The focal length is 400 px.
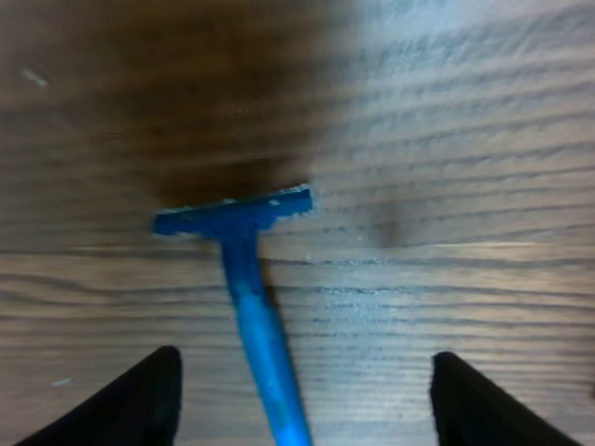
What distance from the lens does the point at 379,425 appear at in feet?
0.482

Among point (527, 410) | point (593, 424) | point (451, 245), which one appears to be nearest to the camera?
point (527, 410)

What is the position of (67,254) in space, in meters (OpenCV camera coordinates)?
(-0.067, 0.009, 0.119)

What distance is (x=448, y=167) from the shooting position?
4.16 inches

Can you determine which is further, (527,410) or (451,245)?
(451,245)

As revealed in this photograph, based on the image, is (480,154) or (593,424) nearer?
(480,154)

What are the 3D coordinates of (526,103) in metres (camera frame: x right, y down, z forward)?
(0.057, -0.030, 0.098)

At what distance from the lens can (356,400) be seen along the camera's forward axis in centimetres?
14.2

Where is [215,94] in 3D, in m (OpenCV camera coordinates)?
(-0.020, -0.031, 0.099)

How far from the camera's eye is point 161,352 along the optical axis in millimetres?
88

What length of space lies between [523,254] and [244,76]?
3.67 inches

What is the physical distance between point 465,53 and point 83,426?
0.348ft

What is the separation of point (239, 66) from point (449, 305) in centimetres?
9.2

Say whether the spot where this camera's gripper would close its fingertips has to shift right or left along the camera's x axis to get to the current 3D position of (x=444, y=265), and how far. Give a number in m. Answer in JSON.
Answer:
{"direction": "right", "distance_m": 0.041}

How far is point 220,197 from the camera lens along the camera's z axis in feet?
0.363

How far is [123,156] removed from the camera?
0.107 metres

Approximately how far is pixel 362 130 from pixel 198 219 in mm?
49

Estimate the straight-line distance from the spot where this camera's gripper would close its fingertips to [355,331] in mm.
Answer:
37

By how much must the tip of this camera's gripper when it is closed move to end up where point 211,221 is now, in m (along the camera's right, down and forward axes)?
(-0.026, -0.035, 0.014)

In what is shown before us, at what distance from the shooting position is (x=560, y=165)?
10.5 cm

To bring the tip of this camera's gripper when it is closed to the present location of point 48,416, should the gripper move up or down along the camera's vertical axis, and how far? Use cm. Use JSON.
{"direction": "down", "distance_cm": 3.6}

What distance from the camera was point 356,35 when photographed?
0.306 ft

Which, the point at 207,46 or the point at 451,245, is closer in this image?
the point at 207,46

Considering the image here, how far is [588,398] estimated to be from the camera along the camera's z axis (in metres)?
0.139

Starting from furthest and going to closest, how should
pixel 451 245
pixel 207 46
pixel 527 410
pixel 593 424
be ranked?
pixel 593 424
pixel 451 245
pixel 207 46
pixel 527 410

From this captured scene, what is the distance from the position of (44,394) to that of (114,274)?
0.198ft

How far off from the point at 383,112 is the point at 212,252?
0.061 metres
